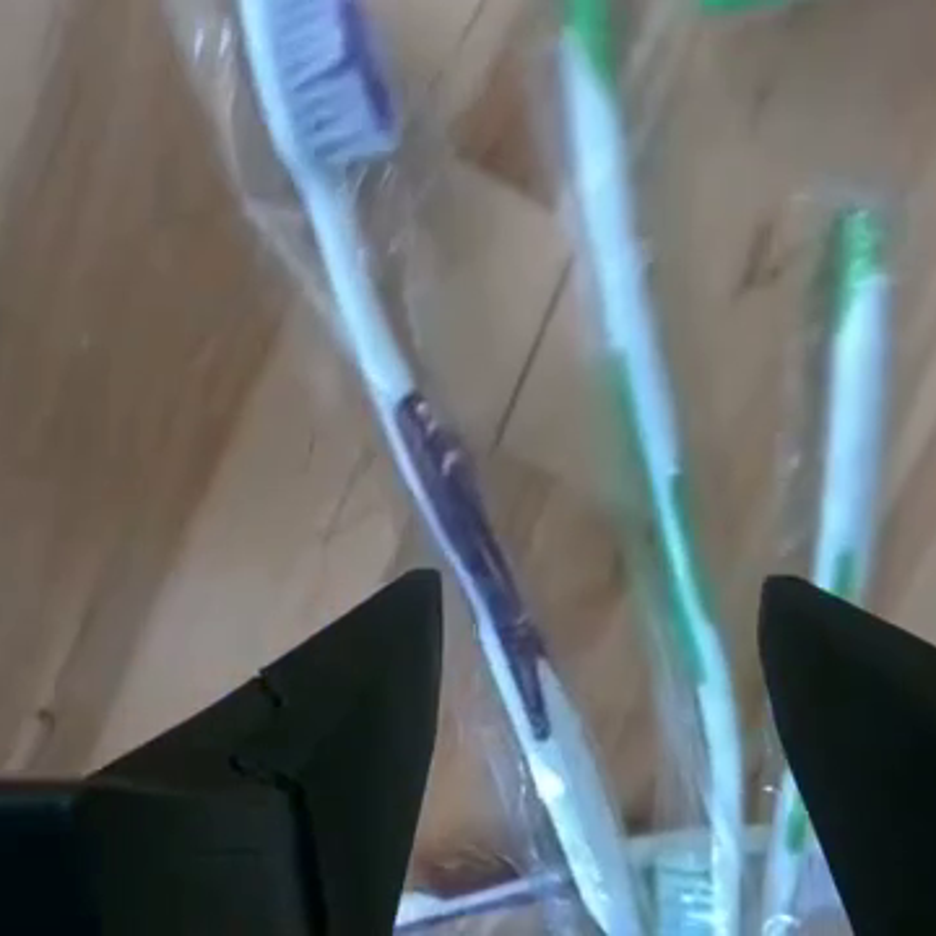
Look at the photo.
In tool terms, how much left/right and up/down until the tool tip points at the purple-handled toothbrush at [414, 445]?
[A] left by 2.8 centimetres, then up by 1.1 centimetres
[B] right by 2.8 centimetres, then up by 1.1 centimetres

[A]

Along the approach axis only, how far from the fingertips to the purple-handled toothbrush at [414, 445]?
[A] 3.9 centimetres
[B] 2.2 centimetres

[A]

